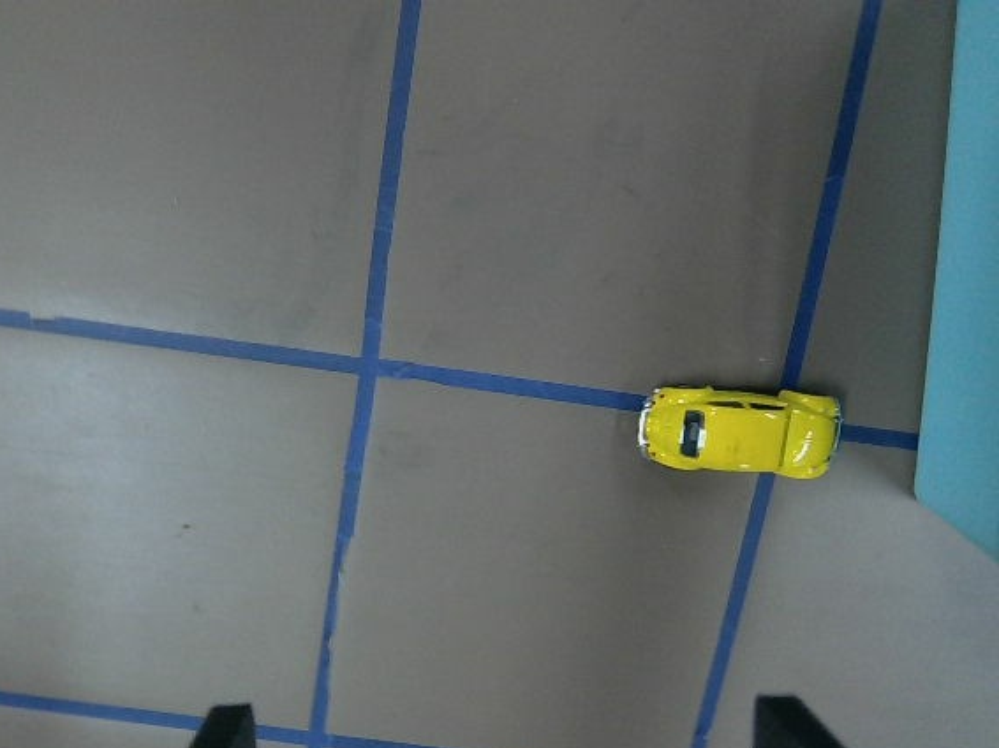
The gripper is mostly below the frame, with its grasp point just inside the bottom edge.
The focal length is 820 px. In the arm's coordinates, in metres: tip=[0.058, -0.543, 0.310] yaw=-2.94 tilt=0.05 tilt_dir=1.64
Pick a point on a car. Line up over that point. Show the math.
Car: pixel (691, 426)
Spot straight below the gripper: (464, 435)
Gap right in the image ~ 0.122 m
Gap up in the image ~ 0.008 m
Image right, in the arm's axes = (cos(yaw), sin(yaw)) = (cos(-2.94), sin(-2.94)) = (-0.980, -0.200)
Image up, in the arm's axes = (-sin(yaw), cos(yaw)) = (0.200, -0.980)
Move = gap right * image right + gap up * image up = 0.122 * (-0.980, -0.200) + 0.008 * (0.200, -0.980) = (-0.118, -0.032) m
Target = tip + move = (0.058, -0.543) + (-0.118, -0.032) = (-0.060, -0.575) m
Length of the move = sqrt((-0.118)**2 + (-0.032)**2) = 0.122 m
Lined up to begin with (within 0.02 m)? 0.122 >= 0.02, so no
